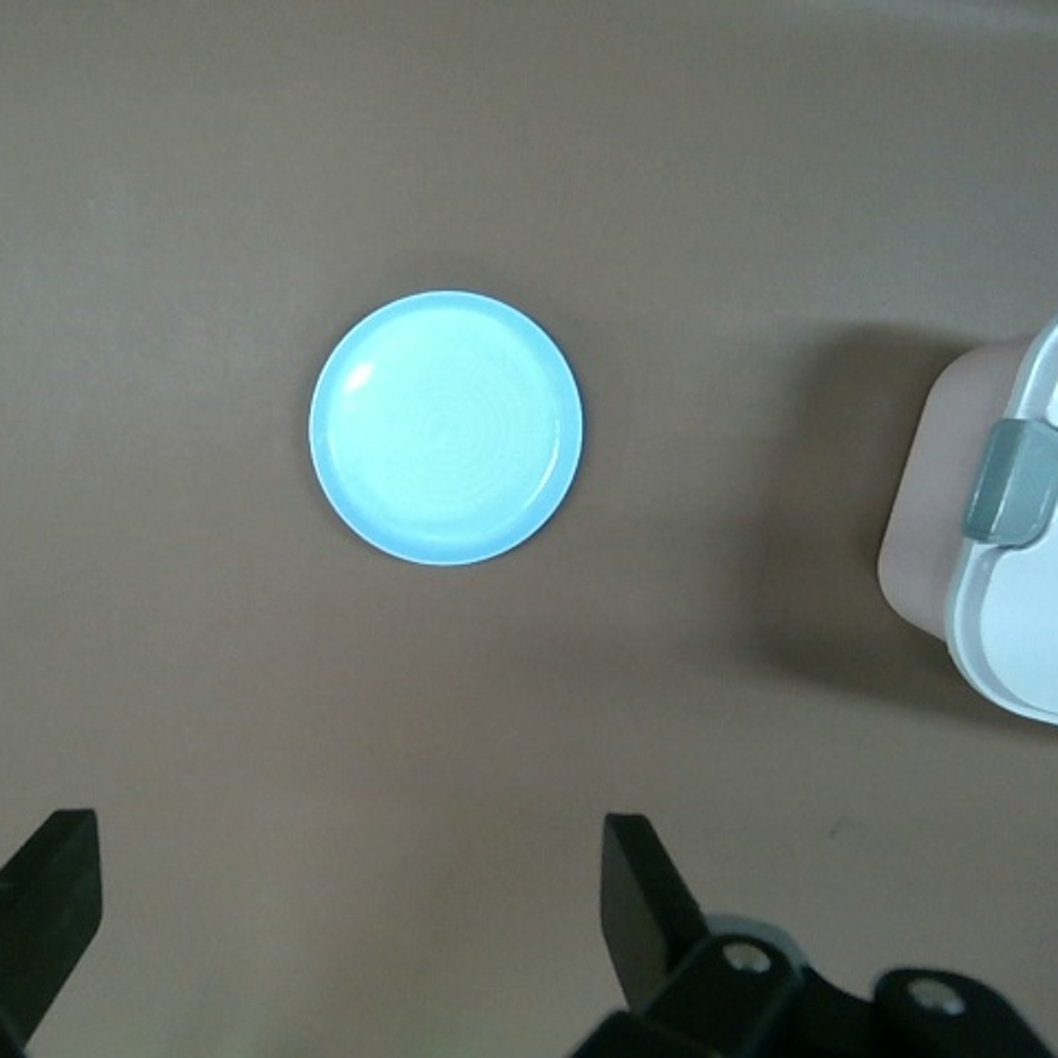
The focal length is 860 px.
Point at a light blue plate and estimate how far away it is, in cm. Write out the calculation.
Position in the image: (448, 408)
Edge pixels: (309, 427), (580, 427)
Span in the image = 580 - 309 = 271 px
Actual span: about 18.6 cm
Distance from the camera = focal length * actual span / span in the image = 860 * 18.6 / 271 = 59.0 cm
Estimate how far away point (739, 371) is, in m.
0.59
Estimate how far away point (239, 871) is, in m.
0.66
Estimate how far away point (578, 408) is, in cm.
58.0
